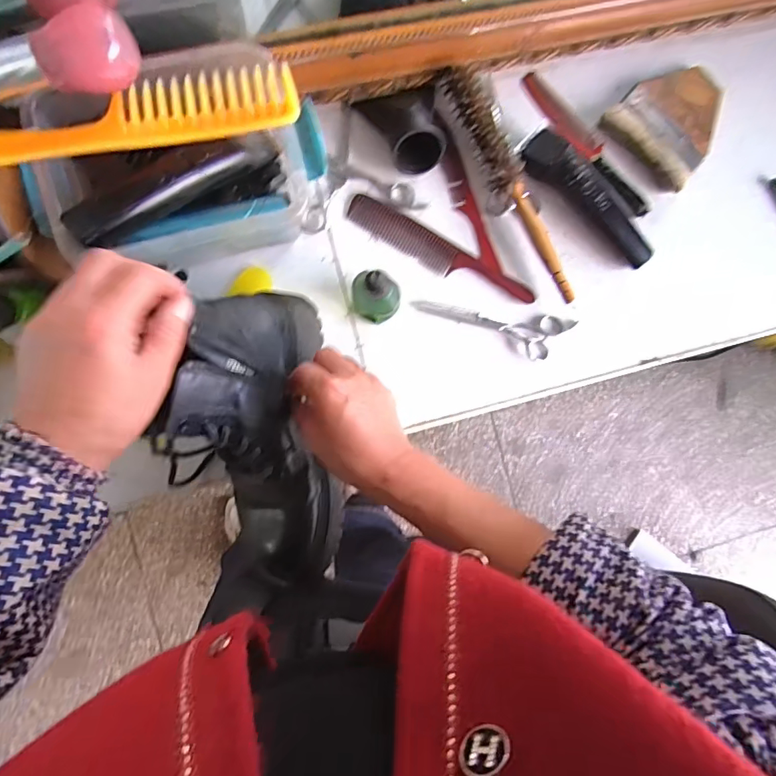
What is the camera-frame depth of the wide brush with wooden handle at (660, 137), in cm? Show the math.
Opposite edges: (712, 77), (634, 158)
True span across the view ≈ 11.9 cm
Apparent span = √((712 - 634)² + (158 - 77)²) = 112 px
Focal length ≈ 500 px
Depth = focal length × true span / apparent span = 500 × 11.9 / 112 = 53.1 cm
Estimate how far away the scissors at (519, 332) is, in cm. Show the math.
Opposite edges: (410, 304), (577, 323)
True span across the view ≈ 17.3 cm
Apparent span = √((577 - 410)² + (323 - 304)²) = 168 px
Depth = focal length × true span / apparent span = 500 × 17.3 / 168 = 51.5 cm
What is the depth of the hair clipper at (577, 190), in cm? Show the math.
Opposite edges: (526, 139), (652, 252)
True span across the view ≈ 17.2 cm
Apparent span = √((652 - 526)² + (252 - 139)²) = 169 px
Depth = focal length × true span / apparent span = 500 × 17.2 / 169 = 50.9 cm
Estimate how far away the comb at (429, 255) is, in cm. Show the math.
Opposite edges: (350, 200), (534, 300)
True span across the view ≈ 21.5 cm
Apparent span = √((534 - 350)² + (300 - 200)²) = 209 px
Depth = focal length × true span / apparent span = 500 × 21.5 / 209 = 51.4 cm
